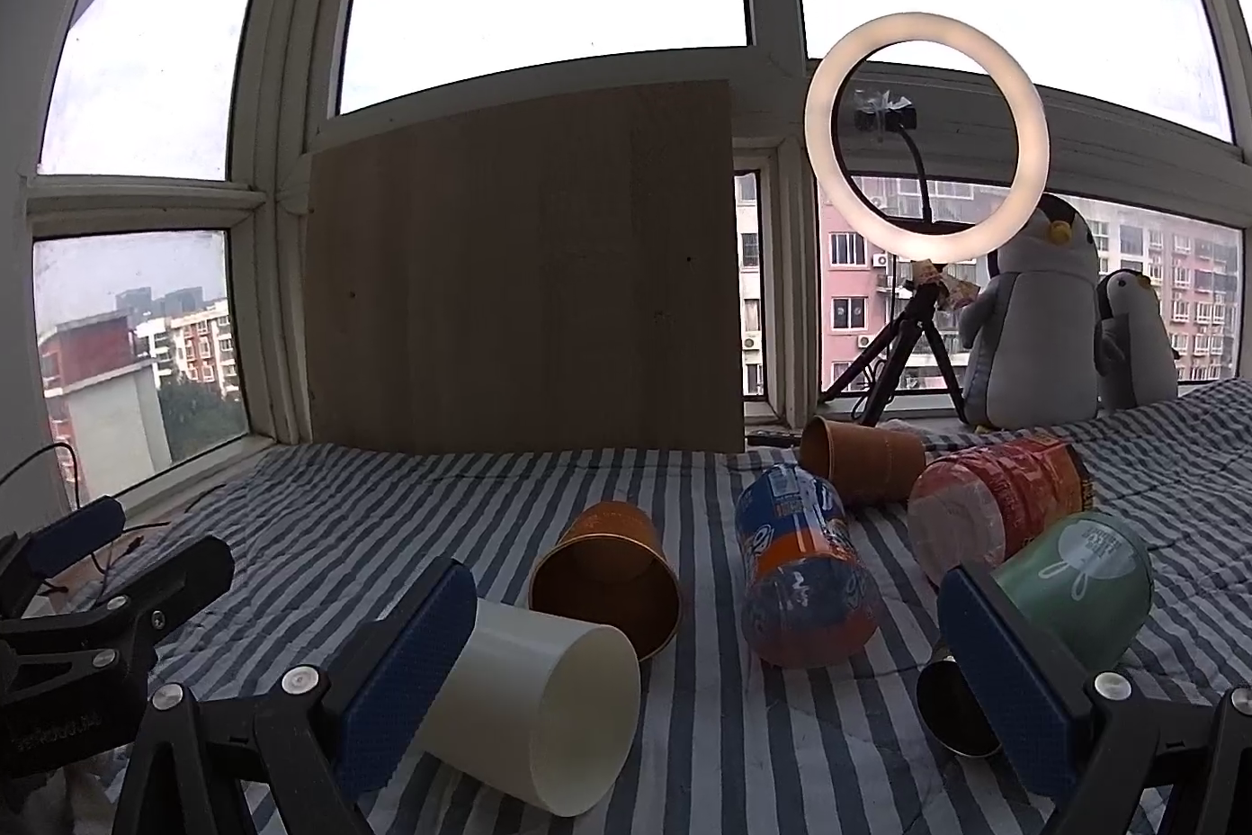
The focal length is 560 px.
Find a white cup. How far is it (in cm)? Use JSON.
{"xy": [533, 710], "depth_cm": 14.0}
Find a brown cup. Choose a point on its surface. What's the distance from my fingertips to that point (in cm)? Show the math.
Where the fingertips would meet: pixel (707, 555), depth ~ 12.9 cm
Brown cup: pixel (869, 462), depth ~ 38.0 cm
Ahead = object depth - fingertip depth = 38.0 - 12.9 = 25.1 cm
Right of the fingertips ~ 11.7 cm
Down from the fingertips ~ 0.6 cm
Straight-line distance = sqrt(ahead**2 + right**2 + down**2) = sqrt(25.1**2 + 11.7**2 + 0.6**2) = 27.7 cm
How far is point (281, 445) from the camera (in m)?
0.632
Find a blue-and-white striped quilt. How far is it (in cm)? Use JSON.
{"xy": [773, 808], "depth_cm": 15.9}
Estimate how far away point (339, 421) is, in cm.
58.0
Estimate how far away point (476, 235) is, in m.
0.549
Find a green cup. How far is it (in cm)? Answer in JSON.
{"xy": [1084, 580], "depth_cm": 17.0}
